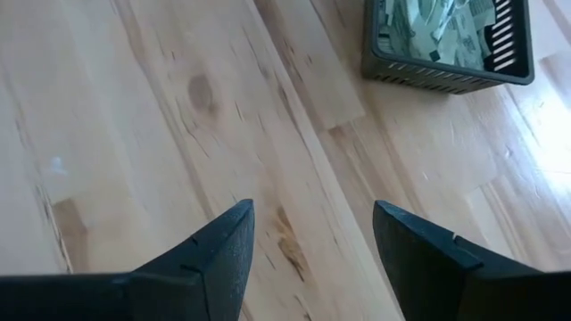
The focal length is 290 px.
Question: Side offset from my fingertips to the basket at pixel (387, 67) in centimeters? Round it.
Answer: Right by 6 cm

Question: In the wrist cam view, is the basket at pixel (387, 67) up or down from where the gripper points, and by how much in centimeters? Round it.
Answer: Up by 5 cm

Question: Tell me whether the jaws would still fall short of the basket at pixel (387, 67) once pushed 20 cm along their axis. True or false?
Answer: False

